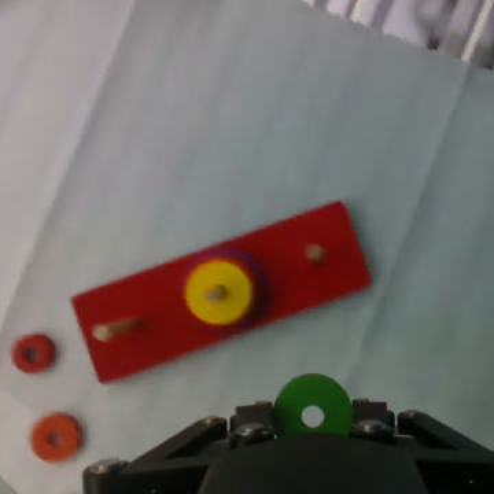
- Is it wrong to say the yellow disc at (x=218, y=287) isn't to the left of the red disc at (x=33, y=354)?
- No.
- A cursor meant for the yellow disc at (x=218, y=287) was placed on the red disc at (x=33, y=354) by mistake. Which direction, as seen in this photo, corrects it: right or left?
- Right.
